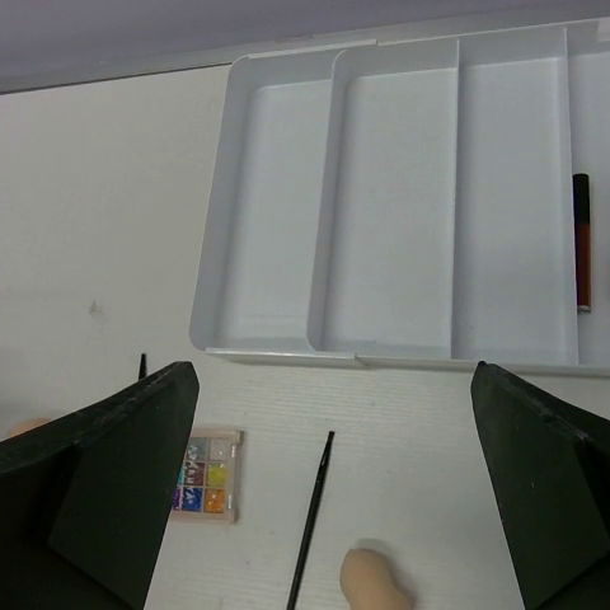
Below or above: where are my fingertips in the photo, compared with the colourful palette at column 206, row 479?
Above.

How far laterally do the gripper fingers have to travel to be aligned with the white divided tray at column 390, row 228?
Right: 46 mm.

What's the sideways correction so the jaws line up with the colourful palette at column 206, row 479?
Left: 98 mm.

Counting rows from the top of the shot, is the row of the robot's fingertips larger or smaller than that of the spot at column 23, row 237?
Larger.

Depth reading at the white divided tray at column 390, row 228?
404 mm.

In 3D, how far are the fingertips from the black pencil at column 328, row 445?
240 mm.

